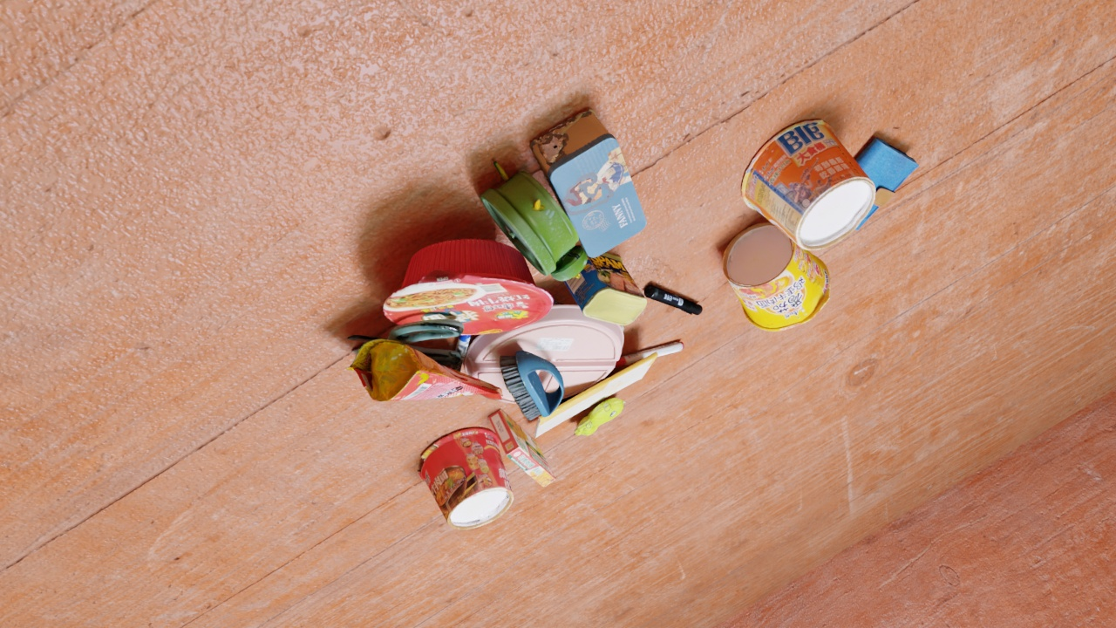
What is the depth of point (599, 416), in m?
1.325
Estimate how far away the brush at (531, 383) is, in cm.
109.1
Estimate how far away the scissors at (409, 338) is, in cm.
99.3
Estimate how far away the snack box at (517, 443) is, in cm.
127.8
